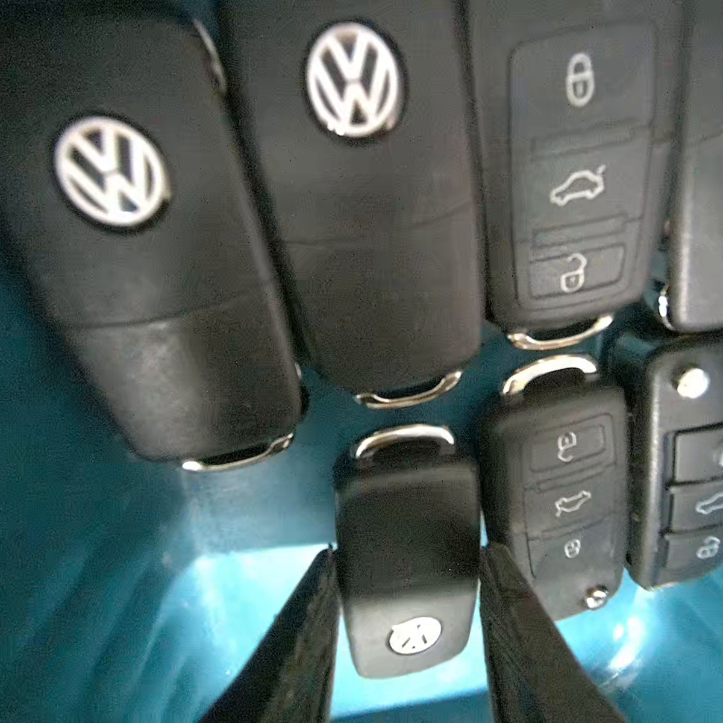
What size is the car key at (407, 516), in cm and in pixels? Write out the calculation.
Real span ~ 5.7 cm
Edge pixels: (404, 425), (413, 672)
Span in the image = sqrt((413 - 404)**2 + (672 - 425)**2) = 247 px
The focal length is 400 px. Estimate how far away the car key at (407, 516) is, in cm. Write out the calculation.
Depth = focal length * real span / span in the image = 400 * 5.7 / 247 = 9.2 cm
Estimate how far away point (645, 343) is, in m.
0.08
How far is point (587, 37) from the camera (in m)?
0.05
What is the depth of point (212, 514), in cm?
9.4
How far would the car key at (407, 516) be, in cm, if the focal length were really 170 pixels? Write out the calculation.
Depth = focal length * real span / span in the image = 170 * 5.7 / 247 = 3.9 cm
